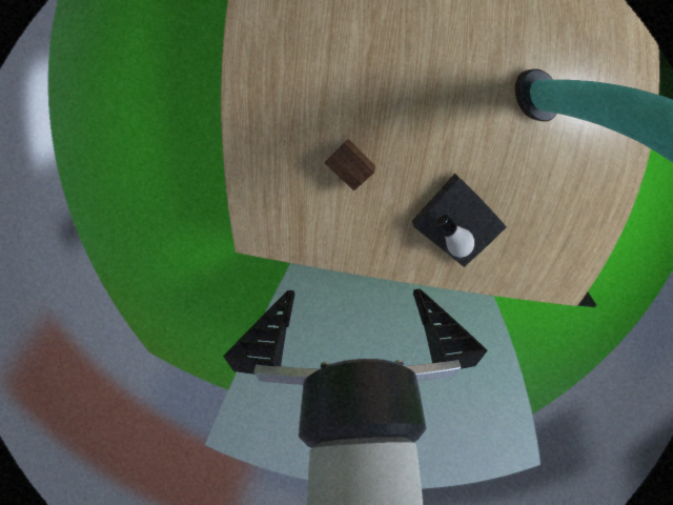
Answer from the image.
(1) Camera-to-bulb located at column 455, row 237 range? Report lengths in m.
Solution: 0.339 meters
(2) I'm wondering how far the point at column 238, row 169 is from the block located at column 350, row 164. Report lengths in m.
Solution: 0.222 meters
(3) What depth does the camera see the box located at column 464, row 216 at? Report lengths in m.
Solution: 0.356 meters
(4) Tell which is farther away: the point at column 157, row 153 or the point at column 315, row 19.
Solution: the point at column 157, row 153
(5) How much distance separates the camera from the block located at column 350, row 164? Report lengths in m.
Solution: 0.324 meters
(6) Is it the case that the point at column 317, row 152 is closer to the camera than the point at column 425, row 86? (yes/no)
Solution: no
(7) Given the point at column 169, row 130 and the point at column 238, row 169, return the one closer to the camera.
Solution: the point at column 238, row 169
